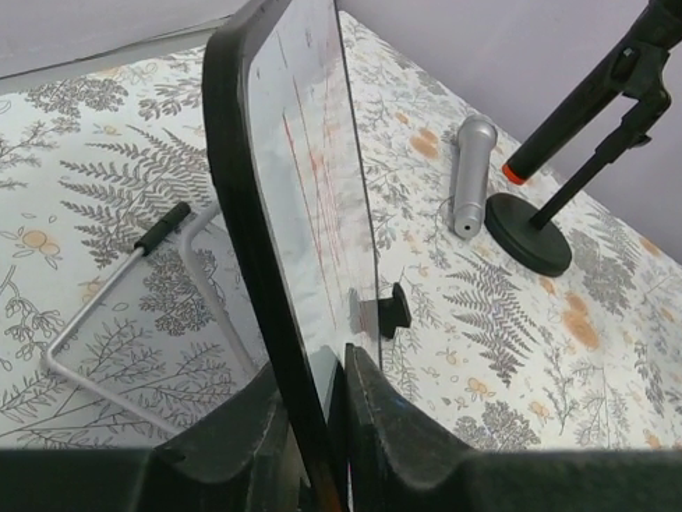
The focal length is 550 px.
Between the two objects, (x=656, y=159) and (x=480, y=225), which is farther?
(x=656, y=159)

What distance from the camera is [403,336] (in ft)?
1.293

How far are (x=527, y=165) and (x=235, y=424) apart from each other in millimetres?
590

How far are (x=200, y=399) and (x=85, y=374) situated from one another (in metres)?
0.057

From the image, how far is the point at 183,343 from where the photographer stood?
298mm

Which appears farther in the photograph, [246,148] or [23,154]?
[23,154]

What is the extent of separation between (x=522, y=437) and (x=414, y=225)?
0.697ft

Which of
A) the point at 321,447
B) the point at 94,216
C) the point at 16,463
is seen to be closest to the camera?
the point at 16,463

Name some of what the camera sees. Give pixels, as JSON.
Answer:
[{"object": "clear wire stand", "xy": [99, 296]}, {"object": "black-framed whiteboard", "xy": [292, 212]}]

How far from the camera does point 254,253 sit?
8.1 centimetres

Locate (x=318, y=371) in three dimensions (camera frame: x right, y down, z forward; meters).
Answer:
(-0.004, 0.022, 0.105)

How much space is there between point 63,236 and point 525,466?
32.4cm

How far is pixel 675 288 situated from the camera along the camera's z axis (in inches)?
29.57

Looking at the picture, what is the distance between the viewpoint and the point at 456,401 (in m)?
0.375

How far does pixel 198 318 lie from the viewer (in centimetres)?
31.5

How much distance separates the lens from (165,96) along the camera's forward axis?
0.456 metres

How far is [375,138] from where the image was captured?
0.600 metres

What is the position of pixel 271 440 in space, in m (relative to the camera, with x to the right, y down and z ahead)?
(-0.011, 0.028, 0.081)
